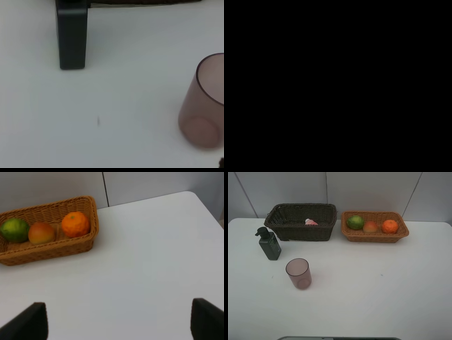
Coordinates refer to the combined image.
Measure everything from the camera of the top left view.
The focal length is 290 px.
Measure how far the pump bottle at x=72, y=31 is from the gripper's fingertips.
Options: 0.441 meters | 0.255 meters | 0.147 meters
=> 0.255 meters
